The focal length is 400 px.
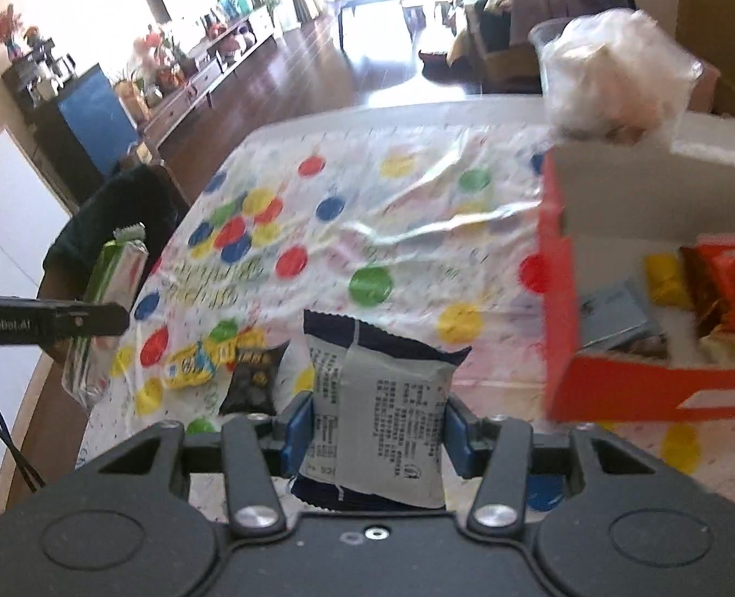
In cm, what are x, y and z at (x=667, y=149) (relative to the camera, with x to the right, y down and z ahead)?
(38.6, -19.6, 39.5)

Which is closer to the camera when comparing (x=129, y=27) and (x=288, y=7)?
(x=129, y=27)

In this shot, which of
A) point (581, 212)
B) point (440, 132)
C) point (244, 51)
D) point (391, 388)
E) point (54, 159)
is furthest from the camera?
point (244, 51)

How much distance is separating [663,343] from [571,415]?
0.325 feet

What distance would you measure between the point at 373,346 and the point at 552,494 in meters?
0.22

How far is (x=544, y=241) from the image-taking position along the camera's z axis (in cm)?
35.2

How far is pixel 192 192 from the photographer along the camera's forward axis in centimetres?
216.4

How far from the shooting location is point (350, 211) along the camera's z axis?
19.19 inches

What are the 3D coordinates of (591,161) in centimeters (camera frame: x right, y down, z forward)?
(20.4, -12.7, 31.7)

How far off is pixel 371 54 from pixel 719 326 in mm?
3375

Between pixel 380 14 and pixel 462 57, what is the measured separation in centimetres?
199.5

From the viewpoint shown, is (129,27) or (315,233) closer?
(315,233)

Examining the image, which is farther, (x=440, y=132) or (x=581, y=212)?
(x=440, y=132)

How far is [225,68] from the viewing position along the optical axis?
300.7 cm

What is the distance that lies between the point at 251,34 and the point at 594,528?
14.416 feet

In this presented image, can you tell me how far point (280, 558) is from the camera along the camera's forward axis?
0.05m

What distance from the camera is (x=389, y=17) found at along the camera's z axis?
10.443 feet

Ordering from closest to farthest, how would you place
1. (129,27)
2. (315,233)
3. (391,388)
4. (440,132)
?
(391,388)
(315,233)
(440,132)
(129,27)

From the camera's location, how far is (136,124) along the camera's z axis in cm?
217.1

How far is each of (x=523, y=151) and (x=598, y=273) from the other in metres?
0.22

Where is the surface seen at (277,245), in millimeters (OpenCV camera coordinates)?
(-109, -64, 482)

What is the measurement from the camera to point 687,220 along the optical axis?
0.32m

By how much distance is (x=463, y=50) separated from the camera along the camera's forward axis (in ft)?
5.86
